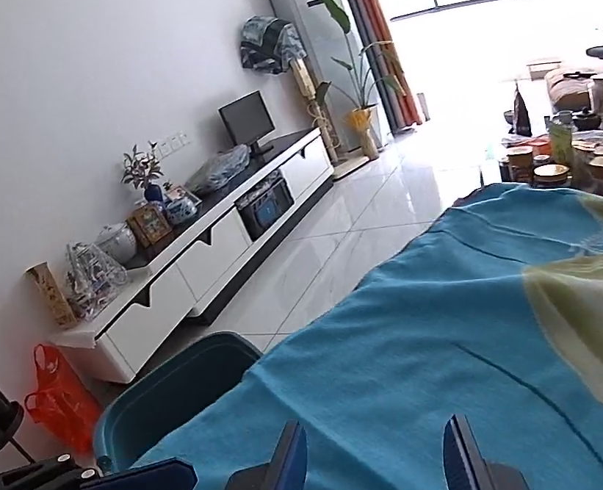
How long would a straight line from the spot at <364, 200> to the spot at <87, 328> be, in m?
~1.72 m

What's the distance from my viewpoint to the spot at <364, 200>, in m?
About 2.68 m.

What's the distance to the spot at <342, 207> from the camera position, in m?
That's 2.70 m.

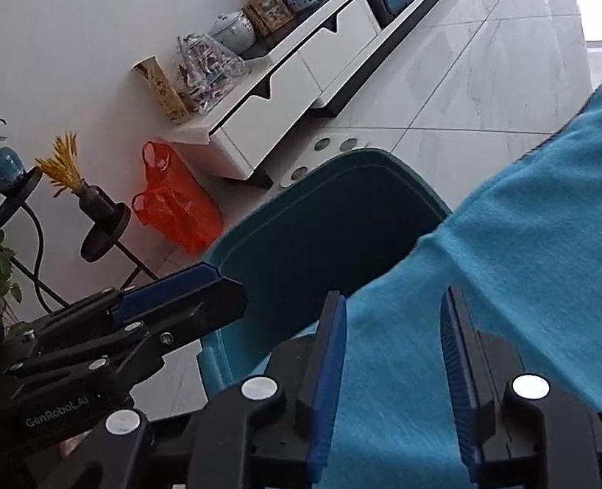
How long would a straight line from the spot at <55, 171> to the spot at <112, 397> be, in m?
~1.45 m

What's the distance from my viewpoint to the spot at <514, 300>, in m?
About 0.16 m.

What's the distance to the spot at <55, 171> from the camera position, in m?
That's 1.34 m.

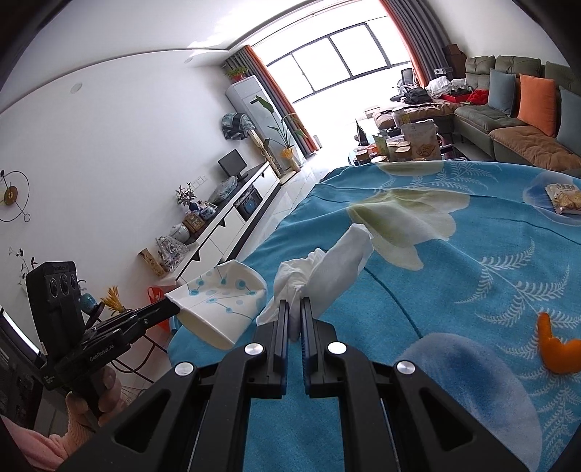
How long would a straight line from the spot at <230, 163> to the spot at <443, 96> be, in m?
~2.78 m

What's the distance from my viewpoint to the spot at <280, 336>, in m?
About 0.09 m.

What's the distance to the spot at <443, 96> from the camera position, in m?
That's 1.64 m.

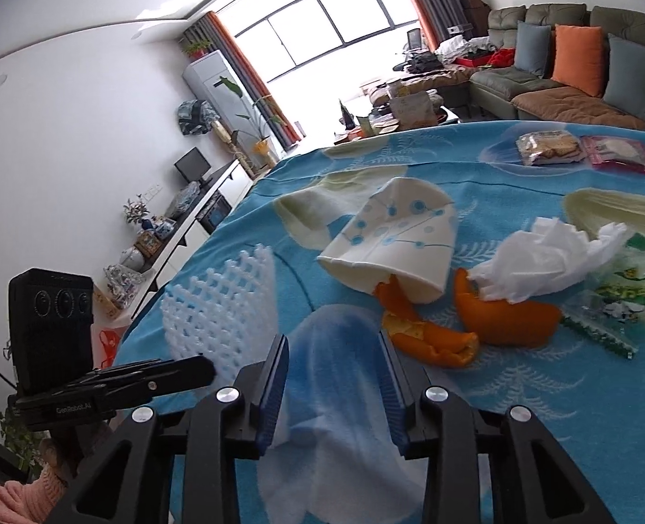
How long would a straight line from the spot at <218, 63> to the spot at <246, 248> be, in m?
~3.59 m

What's the distance from my viewpoint to the spot at <348, 65>, in m?
About 4.10 m.

What's the distance to the spot at <400, 411> from the camera position, in m?
That's 0.07 m.

